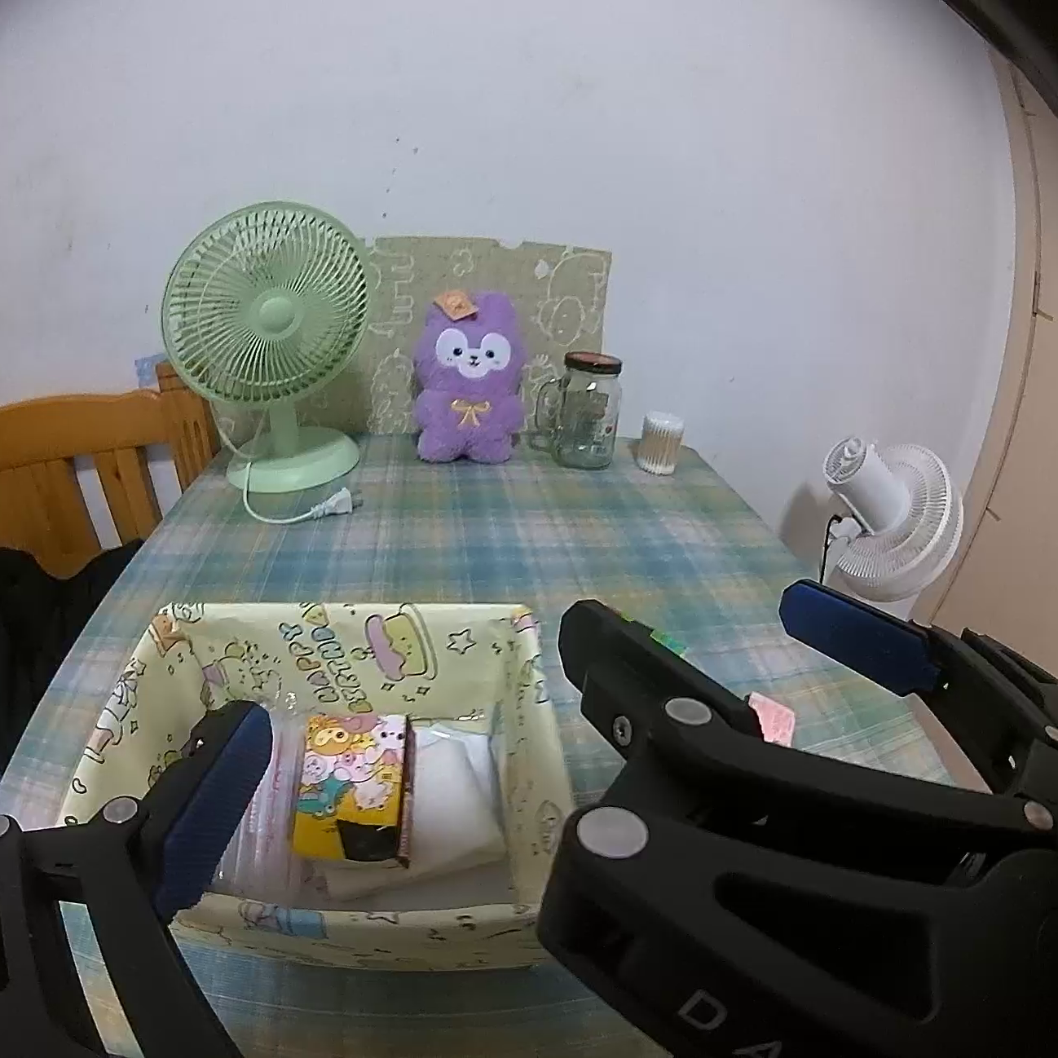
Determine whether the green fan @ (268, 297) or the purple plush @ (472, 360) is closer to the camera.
The green fan.
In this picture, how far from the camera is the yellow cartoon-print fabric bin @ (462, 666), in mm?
Approximately 255 millimetres.
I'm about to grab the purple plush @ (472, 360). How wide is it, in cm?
Approximately 12.8 centimetres.
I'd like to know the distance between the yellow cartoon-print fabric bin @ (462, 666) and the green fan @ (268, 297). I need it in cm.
Approximately 37.2 centimetres.
